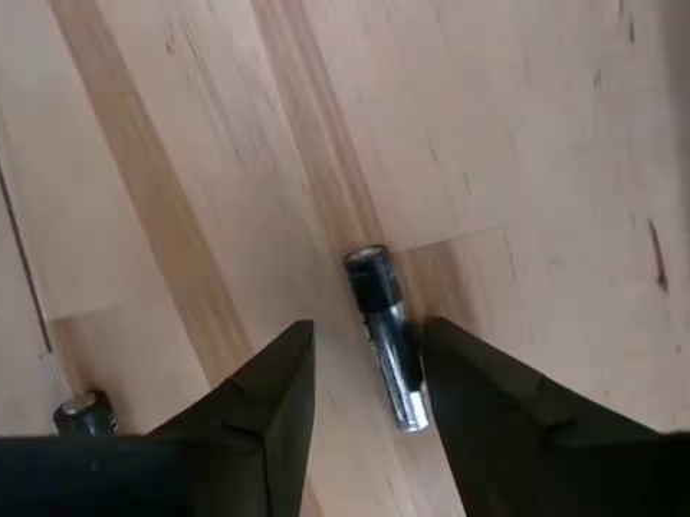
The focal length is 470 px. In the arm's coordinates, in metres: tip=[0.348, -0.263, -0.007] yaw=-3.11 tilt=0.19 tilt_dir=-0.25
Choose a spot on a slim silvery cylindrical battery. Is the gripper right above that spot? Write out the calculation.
Slim silvery cylindrical battery: at (368, 264)
Spot straight below the gripper: (375, 338)
Error right in the image ≈ -0.001 m
Error up in the image ≈ 0.020 m
Image right, in the arm's axes = (cos(yaw), sin(yaw)) = (cos(-3.11), sin(-3.11)) = (-1.000, -0.032)
Image up, in the arm's axes = (-sin(yaw), cos(yaw)) = (0.032, -1.000)
Move = error right × image right + error up × image up = -0.001 × (-1.000, -0.032) + 0.020 × (0.032, -1.000) = (0.002, -0.020) m
Target = tip + move = (0.348, -0.263) + (0.002, -0.020) = (0.350, -0.283) m
Distance to move = √(0.002² + (-0.020)²) = 0.02010 m
Lined up (within 0.02 m)? 0.02010 ≥ 0.02, so no
